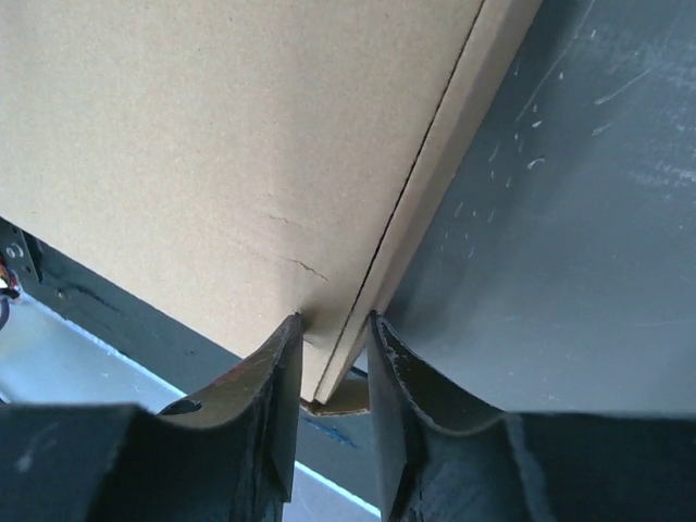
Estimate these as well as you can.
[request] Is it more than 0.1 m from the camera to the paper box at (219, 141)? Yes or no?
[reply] Yes
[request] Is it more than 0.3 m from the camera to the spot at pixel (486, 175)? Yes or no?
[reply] No
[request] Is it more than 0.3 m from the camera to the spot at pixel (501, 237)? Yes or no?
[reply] No
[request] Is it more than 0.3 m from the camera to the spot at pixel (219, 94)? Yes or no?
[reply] No
